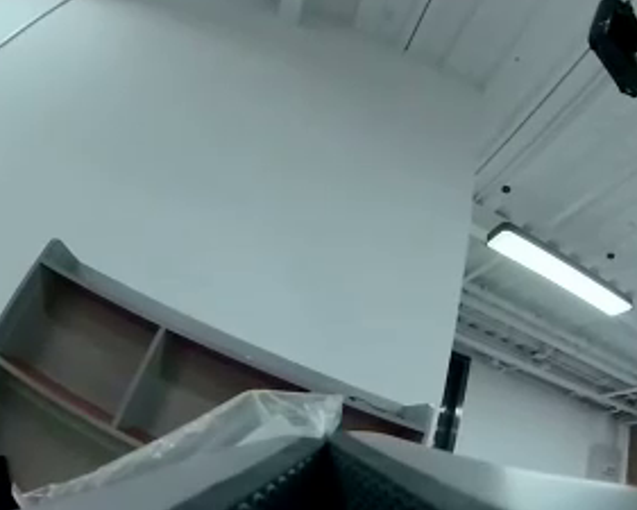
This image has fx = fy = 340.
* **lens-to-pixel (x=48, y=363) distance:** 0.625 metres
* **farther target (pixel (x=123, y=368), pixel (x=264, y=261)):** pixel (x=264, y=261)
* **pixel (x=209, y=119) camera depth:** 1.040 metres
